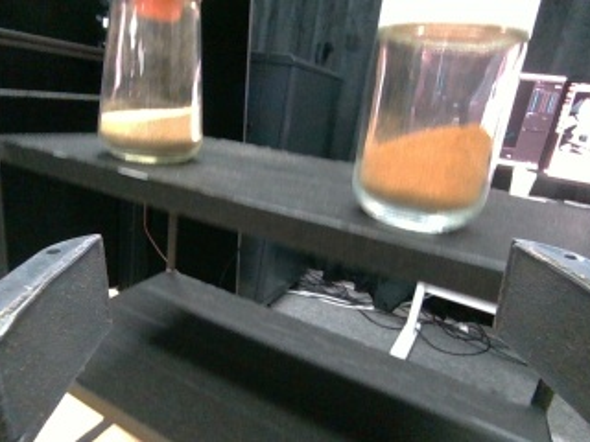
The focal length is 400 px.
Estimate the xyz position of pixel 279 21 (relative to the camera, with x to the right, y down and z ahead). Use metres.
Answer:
(-0.087, -1.066, 2.127)

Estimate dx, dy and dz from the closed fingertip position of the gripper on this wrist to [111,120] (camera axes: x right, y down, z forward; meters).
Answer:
(-0.105, -0.064, 0.109)

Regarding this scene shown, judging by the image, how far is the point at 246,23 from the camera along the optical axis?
4.022 feet

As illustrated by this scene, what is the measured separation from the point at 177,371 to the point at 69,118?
1108mm

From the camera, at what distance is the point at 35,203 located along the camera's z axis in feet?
3.543

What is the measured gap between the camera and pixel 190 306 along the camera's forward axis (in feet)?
1.182

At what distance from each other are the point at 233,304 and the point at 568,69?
69.74 inches

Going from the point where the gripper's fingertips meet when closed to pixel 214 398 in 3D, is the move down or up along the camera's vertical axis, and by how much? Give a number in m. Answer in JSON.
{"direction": "down", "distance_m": 0.110}

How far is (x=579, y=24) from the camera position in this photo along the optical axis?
5.146 feet

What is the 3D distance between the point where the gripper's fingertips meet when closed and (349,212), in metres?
0.071

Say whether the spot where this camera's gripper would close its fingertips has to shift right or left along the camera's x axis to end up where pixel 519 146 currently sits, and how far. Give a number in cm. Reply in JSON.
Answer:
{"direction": "right", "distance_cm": 83.1}

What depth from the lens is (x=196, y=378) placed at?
0.897 ft

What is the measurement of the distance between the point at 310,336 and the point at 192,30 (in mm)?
251

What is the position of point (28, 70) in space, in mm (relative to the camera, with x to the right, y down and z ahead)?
(-679, -383, 966)

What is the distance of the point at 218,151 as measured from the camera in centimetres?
30.5

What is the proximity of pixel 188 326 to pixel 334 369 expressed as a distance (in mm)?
123

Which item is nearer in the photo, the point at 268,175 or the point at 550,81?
the point at 268,175

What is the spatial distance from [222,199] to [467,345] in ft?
6.587

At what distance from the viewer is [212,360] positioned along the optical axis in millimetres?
294

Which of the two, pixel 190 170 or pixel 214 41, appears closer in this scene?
pixel 190 170

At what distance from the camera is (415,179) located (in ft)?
0.555

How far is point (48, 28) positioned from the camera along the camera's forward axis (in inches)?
39.22

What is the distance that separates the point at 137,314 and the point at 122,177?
17.6 cm

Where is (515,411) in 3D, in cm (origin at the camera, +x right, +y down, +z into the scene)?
(15.5, 13.5, 29.5)

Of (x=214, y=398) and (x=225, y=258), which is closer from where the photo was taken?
(x=214, y=398)

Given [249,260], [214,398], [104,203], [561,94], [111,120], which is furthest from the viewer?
[249,260]

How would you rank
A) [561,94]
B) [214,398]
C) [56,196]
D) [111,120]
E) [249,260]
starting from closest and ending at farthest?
[111,120] → [214,398] → [56,196] → [561,94] → [249,260]
